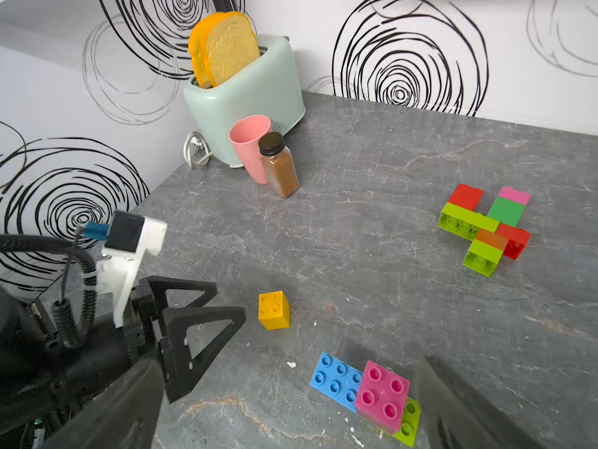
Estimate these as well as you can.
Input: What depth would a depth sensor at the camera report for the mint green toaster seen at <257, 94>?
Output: 19.6 in
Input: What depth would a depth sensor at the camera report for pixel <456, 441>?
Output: 3.1 in
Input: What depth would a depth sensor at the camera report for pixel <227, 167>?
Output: 23.5 in
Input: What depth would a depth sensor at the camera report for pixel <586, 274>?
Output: 13.0 in
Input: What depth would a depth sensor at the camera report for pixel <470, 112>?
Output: 20.7 in
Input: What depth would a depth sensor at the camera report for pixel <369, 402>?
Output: 8.1 in
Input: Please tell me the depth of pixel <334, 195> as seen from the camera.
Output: 19.0 in
